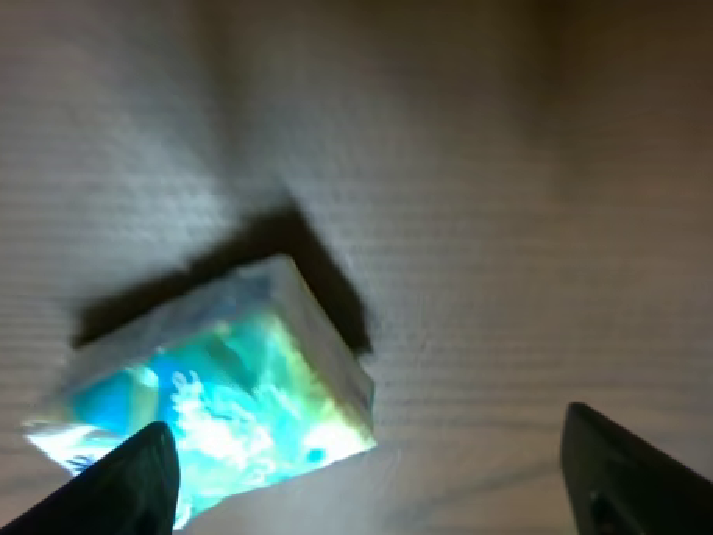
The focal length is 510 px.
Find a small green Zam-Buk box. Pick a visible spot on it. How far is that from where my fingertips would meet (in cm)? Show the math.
Where the fingertips would meet: pixel (354, 459), depth ≈ 9.5 cm
Small green Zam-Buk box: pixel (233, 367), depth ≈ 11.6 cm
Ahead = object depth - fingertip depth = 11.6 - 9.5 = 2.1 cm
Right of the fingertips ≈ -2.8 cm
Down from the fingertips ≈ -1.3 cm
Distance = √(ahead² + right² + down²) = √(2.1² + (-2.8)² + (-1.3)²) = 3.7 cm
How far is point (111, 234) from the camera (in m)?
0.127
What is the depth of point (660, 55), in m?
0.117
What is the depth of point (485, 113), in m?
0.120
